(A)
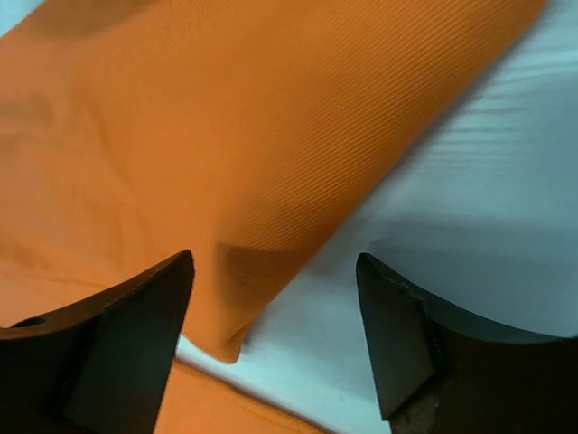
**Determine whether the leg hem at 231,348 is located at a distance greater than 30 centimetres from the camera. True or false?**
false

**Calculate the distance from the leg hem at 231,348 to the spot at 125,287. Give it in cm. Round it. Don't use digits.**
eleven centimetres

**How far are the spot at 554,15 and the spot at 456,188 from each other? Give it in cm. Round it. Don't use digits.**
six centimetres

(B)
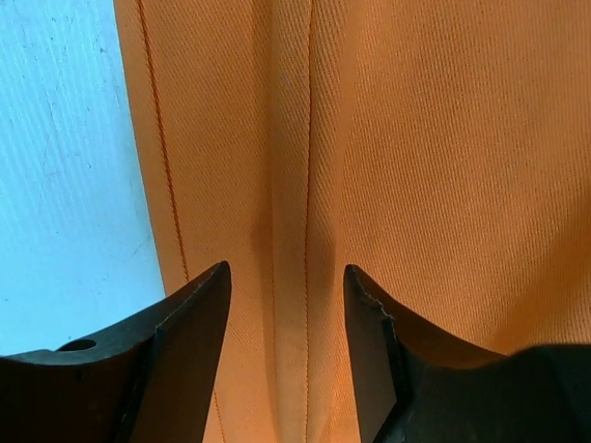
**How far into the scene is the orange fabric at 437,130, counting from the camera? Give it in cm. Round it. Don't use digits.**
fifteen centimetres

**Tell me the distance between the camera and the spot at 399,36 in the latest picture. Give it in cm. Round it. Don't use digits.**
fourteen centimetres

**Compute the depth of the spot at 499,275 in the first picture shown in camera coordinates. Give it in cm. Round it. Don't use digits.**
twelve centimetres

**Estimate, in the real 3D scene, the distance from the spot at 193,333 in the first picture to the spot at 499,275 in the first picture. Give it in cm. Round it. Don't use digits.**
sixteen centimetres

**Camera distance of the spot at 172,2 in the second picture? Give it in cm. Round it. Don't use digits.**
fourteen centimetres

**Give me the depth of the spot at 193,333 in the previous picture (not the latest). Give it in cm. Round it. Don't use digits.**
twenty centimetres

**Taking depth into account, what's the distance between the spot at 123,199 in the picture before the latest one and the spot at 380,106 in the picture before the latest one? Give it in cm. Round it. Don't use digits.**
eighteen centimetres

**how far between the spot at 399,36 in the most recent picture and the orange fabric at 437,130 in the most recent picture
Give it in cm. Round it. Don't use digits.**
four centimetres

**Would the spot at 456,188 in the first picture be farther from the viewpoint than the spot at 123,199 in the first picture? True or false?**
false

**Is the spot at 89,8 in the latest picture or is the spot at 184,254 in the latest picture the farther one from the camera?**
the spot at 184,254 in the latest picture

